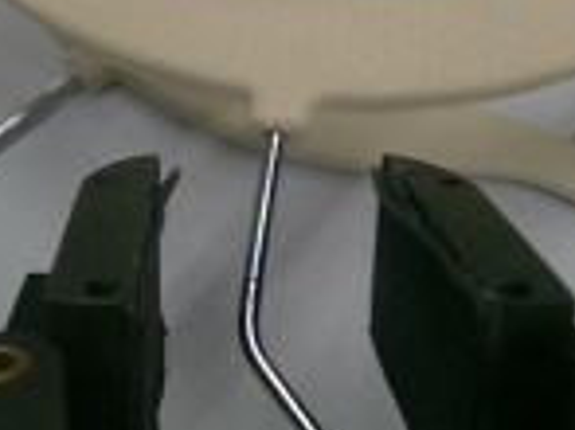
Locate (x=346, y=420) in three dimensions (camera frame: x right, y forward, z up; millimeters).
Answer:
(8, 127, -30)

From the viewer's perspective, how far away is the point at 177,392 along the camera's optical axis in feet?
0.409

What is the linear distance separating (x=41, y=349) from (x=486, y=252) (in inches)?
1.64

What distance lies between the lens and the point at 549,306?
0.075 m

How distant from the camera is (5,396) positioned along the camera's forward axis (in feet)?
0.213

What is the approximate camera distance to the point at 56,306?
0.072 m

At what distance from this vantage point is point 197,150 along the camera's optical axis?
0.461ft

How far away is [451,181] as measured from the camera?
0.097m

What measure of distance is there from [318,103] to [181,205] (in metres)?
0.037

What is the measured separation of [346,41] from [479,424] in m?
0.053

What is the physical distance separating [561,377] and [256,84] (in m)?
0.052

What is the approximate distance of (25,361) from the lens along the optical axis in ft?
0.226

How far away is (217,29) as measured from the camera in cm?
11.0

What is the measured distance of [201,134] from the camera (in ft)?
0.466

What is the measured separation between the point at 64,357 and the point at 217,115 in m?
0.074

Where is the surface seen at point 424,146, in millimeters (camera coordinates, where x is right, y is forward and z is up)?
(22, 144, 11)

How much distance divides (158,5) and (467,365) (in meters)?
0.062

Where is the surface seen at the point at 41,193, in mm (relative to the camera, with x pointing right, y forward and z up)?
(-40, 133, 3)
